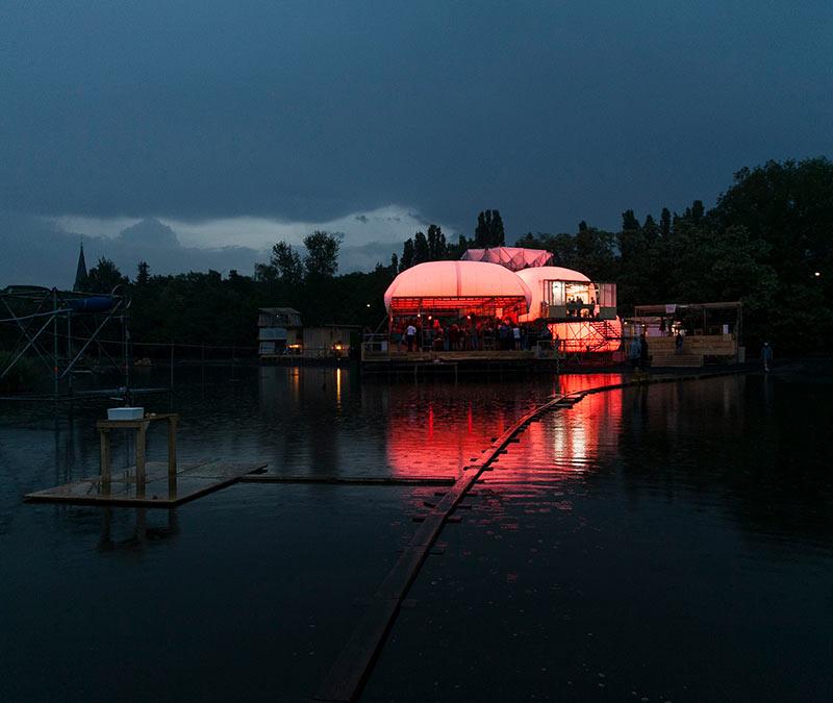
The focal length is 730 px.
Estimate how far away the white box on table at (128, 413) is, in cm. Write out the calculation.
Edge pixels: (106, 413), (144, 413)
Real size ≈ 39.4 cm
Size in the image = 144 - 106 = 38 px
Distance from the camera = focal length * real size / size in the image = 730 * 39.4 / 38 = 756.9 cm
